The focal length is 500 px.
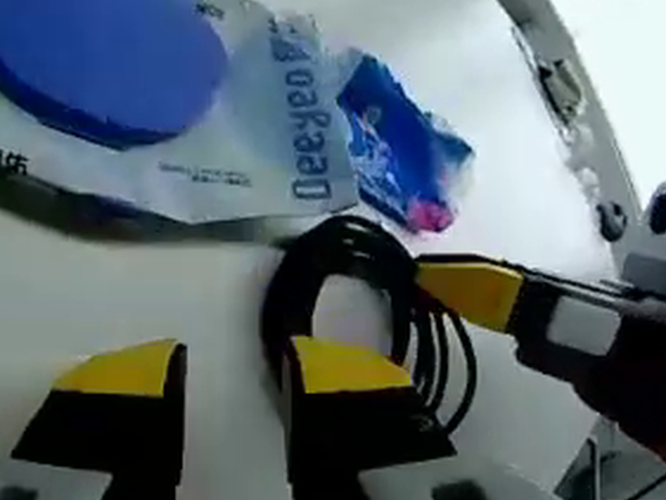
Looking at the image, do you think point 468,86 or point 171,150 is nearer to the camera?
point 171,150

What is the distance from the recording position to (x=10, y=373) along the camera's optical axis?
0.103 meters

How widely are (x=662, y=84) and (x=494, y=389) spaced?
2.471 meters

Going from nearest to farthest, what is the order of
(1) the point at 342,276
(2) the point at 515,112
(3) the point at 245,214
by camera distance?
(3) the point at 245,214 < (1) the point at 342,276 < (2) the point at 515,112

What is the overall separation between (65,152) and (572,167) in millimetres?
1405

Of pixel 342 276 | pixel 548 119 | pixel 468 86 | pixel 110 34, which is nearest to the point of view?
pixel 110 34

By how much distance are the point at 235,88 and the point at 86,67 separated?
6.9 cm

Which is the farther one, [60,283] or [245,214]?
[245,214]

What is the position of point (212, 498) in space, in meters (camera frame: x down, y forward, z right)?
(0.080, 0.141, -0.033)

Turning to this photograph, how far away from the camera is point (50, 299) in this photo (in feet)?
0.385

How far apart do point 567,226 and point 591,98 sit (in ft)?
6.018

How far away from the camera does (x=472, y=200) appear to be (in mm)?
424

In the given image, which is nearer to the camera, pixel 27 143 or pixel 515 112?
pixel 27 143

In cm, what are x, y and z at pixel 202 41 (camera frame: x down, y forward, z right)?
(-8.0, 17.6, -4.9)

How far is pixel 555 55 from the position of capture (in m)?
2.407

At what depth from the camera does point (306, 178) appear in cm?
19.1

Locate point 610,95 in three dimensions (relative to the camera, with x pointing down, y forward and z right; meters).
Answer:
(-0.679, 2.237, 1.476)

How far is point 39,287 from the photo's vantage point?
115 mm

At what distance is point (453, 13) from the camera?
67.4 centimetres

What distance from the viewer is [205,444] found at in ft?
0.478

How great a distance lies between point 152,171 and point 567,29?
284.3cm

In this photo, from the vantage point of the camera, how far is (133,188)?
0.135 metres

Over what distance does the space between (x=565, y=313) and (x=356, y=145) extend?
5.45 inches
